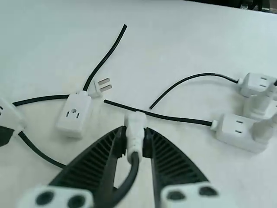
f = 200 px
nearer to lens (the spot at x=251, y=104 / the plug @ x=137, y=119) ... plug @ x=137, y=119
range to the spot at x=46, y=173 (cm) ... 21
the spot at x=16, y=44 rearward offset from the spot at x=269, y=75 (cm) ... 5
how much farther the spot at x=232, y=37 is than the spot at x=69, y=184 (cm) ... 22
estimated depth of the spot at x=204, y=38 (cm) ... 31
